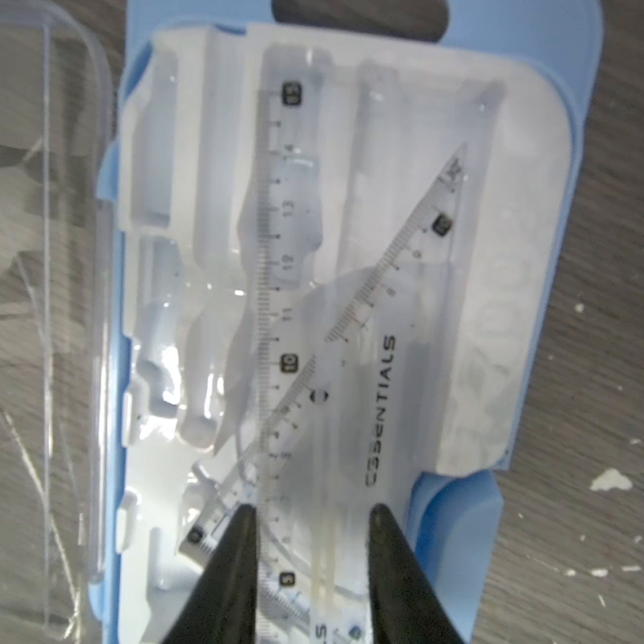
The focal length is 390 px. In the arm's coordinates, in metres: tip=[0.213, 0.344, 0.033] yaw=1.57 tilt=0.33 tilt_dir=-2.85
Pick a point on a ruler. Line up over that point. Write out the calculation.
Ruler: at (305, 602)
Spot straight below the gripper: (329, 523)
Gap right in the image ≈ -0.006 m
Gap up in the image ≈ -0.021 m
Image right, in the arm's axes = (cos(yaw), sin(yaw)) = (cos(1.57), sin(1.57)) = (0.001, 1.000)
Image up, in the arm's axes = (-sin(yaw), cos(yaw)) = (-1.000, 0.001)
Move = gap right * image right + gap up * image up = -0.006 * (0.001, 1.000) + (-0.021) * (-1.000, 0.001) = (0.021, -0.006) m
Goal = tip + move = (0.213, 0.344) + (0.021, -0.006) = (0.234, 0.338) m
Length of the move = sqrt(0.021^2 + (-0.006)^2) = 0.022 m
Lined up to begin with (within 0.02 m)? 0.022 >= 0.02, so no
